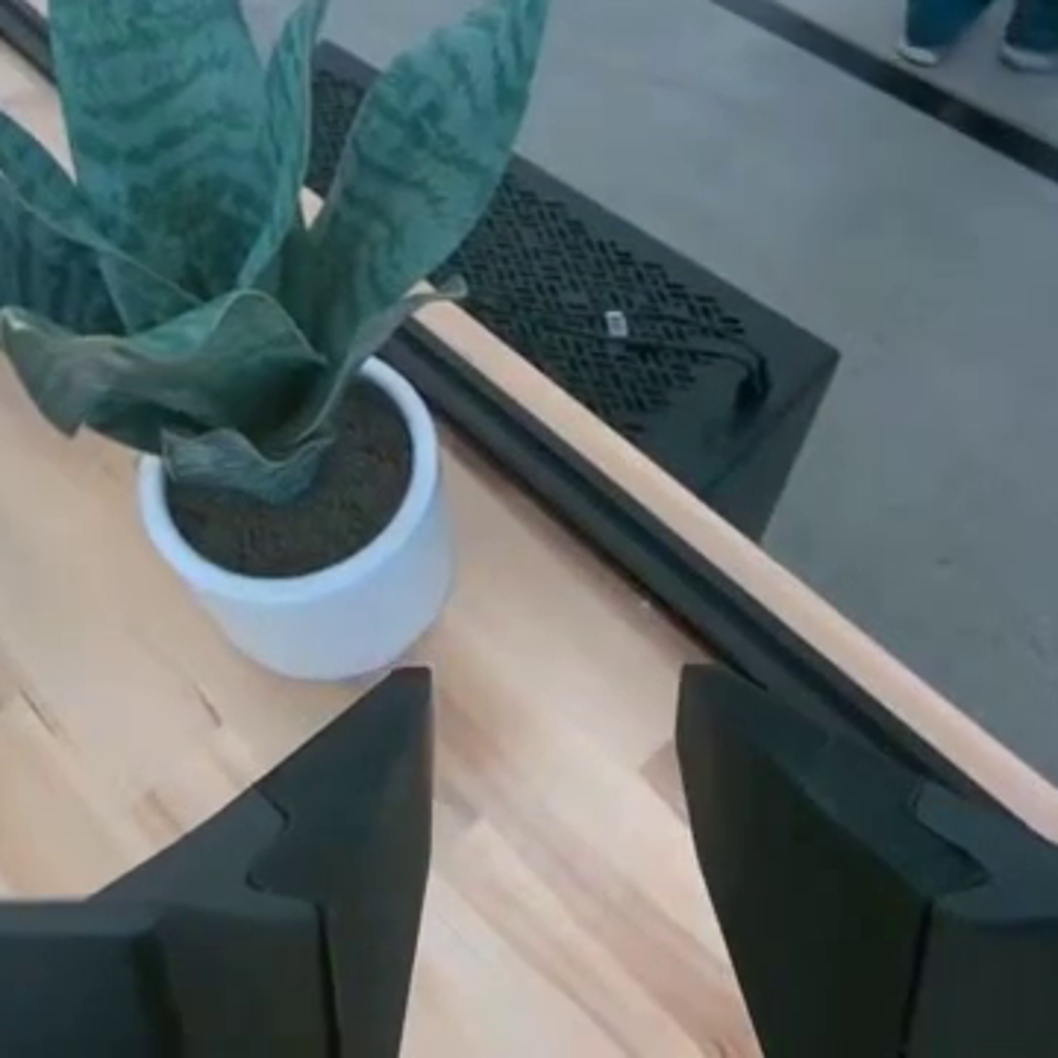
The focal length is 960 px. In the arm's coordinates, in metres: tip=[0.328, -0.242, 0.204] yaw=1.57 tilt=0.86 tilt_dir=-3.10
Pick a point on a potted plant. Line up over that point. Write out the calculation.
Potted plant: at (257, 383)
Where the gripper would land: (529, 932)
Gap right in the picture ≈ -0.061 m
Gap up in the picture ≈ 0.100 m
Picture right, in the arm's axes = (cos(yaw), sin(yaw)) = (cos(1.57), sin(1.57)) = (0.001, 1.000)
Picture up, in the arm's axes = (-sin(yaw), cos(yaw)) = (-1.000, 0.001)
Move = gap right × picture right + gap up × picture up = -0.061 × (0.001, 1.000) + 0.100 × (-1.000, 0.001) = (-0.100, -0.061) m
Goal = tip + move = (0.328, -0.242) + (-0.100, -0.061) = (0.228, -0.303) m
Distance to move = √((-0.100)² + (-0.061)²) = 0.117 m
Lined up already (within 0.02 m)? 0.117 ≥ 0.02, so no
